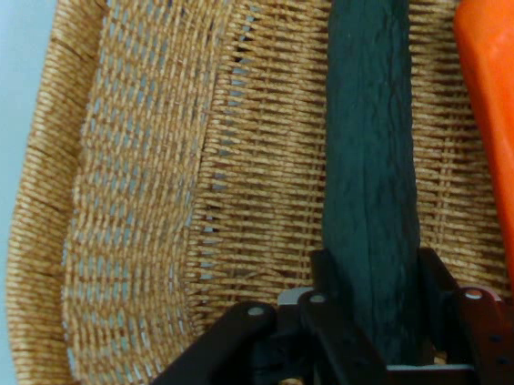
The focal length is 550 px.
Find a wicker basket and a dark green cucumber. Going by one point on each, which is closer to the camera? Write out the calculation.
Wicker basket: pixel (146, 227), depth ~ 26.8 cm
Dark green cucumber: pixel (370, 218), depth ~ 18.0 cm
Compare the depths: 18.0 < 26.8
Closer: dark green cucumber
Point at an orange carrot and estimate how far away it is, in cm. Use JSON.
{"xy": [509, 45], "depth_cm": 21.2}
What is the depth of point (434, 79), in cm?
25.7
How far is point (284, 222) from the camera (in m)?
0.27
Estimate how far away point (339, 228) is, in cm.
18.5
